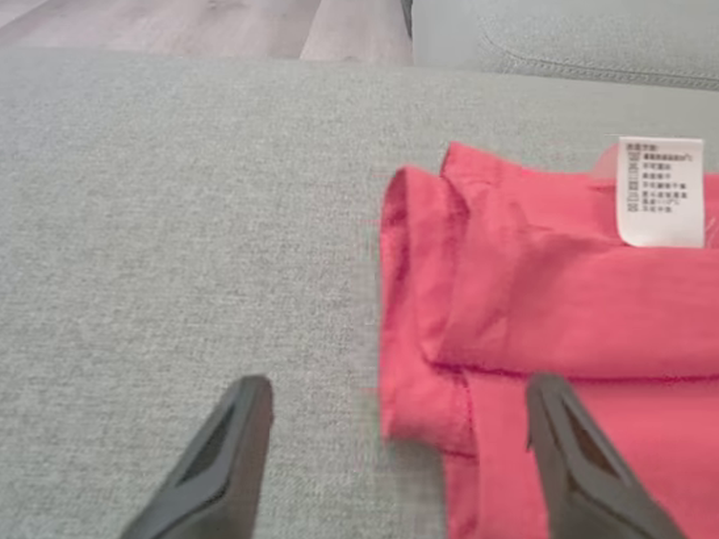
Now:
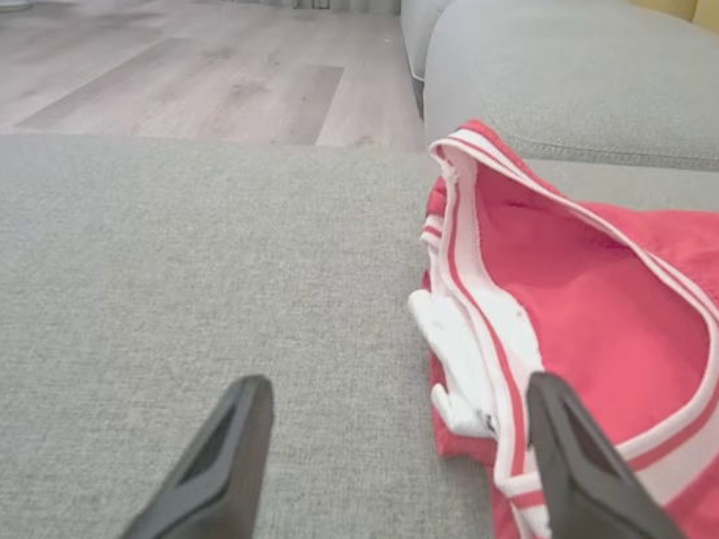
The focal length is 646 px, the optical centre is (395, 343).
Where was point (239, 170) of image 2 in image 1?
[189, 85]
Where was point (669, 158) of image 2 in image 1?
[680, 78]
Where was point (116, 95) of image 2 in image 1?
[82, 11]
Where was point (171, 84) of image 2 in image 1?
out of view
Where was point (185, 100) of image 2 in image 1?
[157, 17]
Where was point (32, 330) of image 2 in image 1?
out of view
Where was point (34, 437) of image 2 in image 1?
out of view
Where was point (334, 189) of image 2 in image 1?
[298, 108]
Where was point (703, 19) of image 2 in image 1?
out of view
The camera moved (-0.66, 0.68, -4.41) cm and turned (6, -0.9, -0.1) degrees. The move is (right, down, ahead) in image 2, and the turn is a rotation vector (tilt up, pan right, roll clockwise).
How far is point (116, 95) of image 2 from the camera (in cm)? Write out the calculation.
Same point in image 1: (82, 11)
Lens distortion: small
With the camera's turn undone = (82, 11) rotated by (-6, 0.9, 0.1) degrees = (109, 94)
Disparity in x = 109 - 116 = -7 px, too small to triangulate
Depth by eye: about 179.0 cm
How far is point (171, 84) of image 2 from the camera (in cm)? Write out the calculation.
Same point in image 1: out of view, so can't triangulate
Depth by eye: about 192.8 cm
